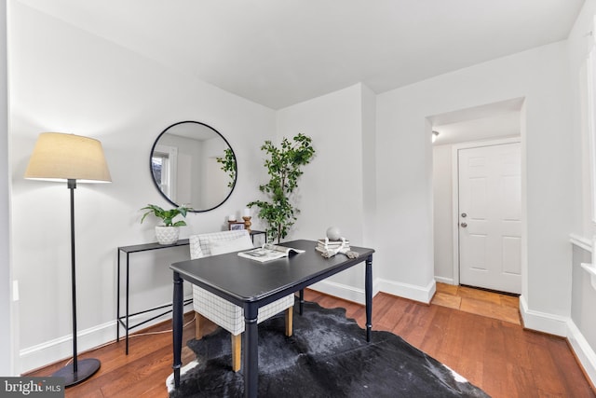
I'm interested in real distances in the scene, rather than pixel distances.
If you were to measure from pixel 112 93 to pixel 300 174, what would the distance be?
2.03 metres

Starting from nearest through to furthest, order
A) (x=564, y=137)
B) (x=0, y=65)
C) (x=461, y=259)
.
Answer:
(x=0, y=65), (x=564, y=137), (x=461, y=259)

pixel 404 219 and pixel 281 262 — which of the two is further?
pixel 404 219

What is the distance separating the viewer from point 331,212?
294 cm

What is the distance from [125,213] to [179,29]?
152 centimetres

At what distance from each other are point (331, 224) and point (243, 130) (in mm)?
1570

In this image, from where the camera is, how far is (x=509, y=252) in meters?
3.27

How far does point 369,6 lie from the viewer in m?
1.68

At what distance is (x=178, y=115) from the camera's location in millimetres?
2418

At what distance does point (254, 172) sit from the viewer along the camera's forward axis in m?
3.18

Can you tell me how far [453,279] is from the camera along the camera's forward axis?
3600 mm

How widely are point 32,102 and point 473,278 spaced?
4962mm

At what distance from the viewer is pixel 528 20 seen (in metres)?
1.80

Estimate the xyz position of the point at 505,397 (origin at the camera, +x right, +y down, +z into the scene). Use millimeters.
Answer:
(1196, 1145, 1425)

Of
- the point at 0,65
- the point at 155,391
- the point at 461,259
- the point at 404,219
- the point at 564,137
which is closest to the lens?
the point at 0,65

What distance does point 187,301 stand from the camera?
7.99 feet

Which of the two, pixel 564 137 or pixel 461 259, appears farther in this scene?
pixel 461 259

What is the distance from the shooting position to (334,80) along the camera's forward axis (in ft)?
8.76

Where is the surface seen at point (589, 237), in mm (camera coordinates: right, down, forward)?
(1982, 260, 1682)

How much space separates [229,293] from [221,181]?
6.18 feet

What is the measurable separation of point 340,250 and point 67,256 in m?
1.99

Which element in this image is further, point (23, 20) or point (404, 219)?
point (404, 219)

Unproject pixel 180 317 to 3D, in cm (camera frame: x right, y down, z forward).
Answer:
(-70, 71, 148)
